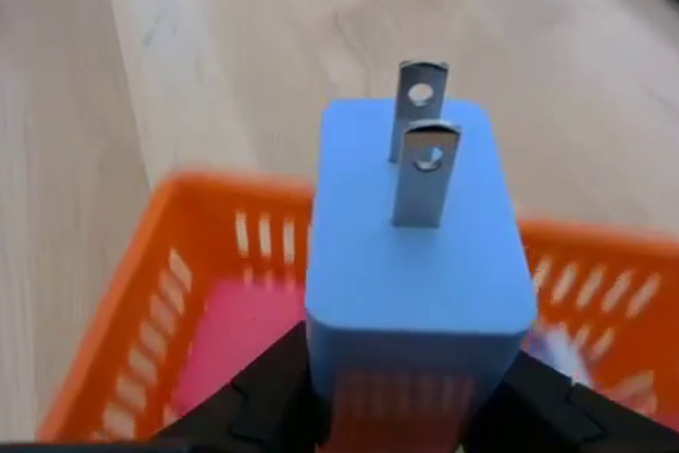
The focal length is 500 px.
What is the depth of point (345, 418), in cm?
7.7
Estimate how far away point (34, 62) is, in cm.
24.9
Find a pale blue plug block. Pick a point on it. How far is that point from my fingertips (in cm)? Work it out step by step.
Where the fingertips would meet: at (382, 340), depth ≈ 10.9 cm
Pale blue plug block: at (421, 303), depth ≈ 6.0 cm
Ahead = object depth - fingertip depth = 6.0 - 10.9 = -4.9 cm
Right of the fingertips ≈ 0.0 cm
Down from the fingertips ≈ -1.3 cm
Total distance = √(ahead² + right² + down²) = √((-4.9)² + 0.0² + (-1.3)²) = 5.1 cm
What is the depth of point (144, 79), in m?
0.243
